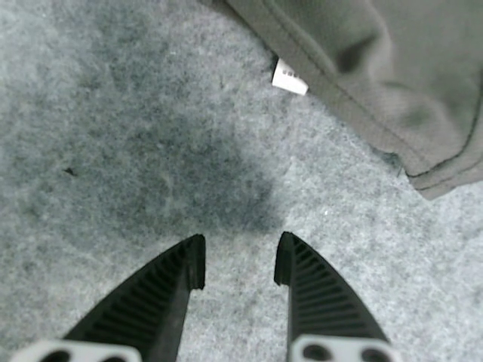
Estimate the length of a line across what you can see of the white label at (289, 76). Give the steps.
Real size ≈ 1.3 cm
Edge pixels: (274, 71), (304, 81)
Size in the image = √((304 - 274)² + (81 - 71)²) = 32 px
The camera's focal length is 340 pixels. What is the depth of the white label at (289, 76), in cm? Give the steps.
Depth = focal length × real size / size in the image = 340 × 1.3 / 32 = 13.8 cm
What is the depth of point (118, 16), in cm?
13.4
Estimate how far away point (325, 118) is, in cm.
13.8
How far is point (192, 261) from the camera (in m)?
0.109
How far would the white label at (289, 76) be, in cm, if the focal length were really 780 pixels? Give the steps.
Depth = focal length × real size / size in the image = 780 × 1.3 / 32 = 31.7 cm
